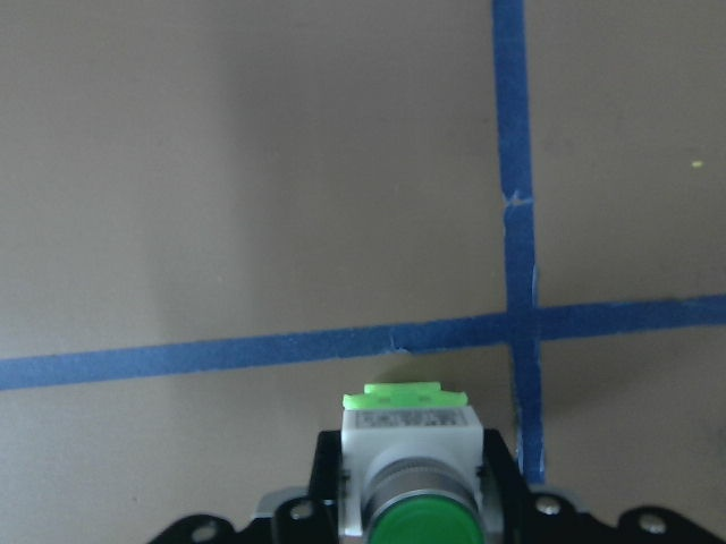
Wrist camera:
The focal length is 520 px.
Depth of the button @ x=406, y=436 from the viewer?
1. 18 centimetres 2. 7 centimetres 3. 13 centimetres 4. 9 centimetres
3. 13 centimetres

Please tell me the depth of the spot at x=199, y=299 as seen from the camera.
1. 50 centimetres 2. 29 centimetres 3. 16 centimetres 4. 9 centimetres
3. 16 centimetres

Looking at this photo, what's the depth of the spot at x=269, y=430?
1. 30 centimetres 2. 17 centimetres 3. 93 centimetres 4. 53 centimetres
2. 17 centimetres

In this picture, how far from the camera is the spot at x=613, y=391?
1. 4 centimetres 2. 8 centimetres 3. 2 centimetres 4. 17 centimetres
4. 17 centimetres

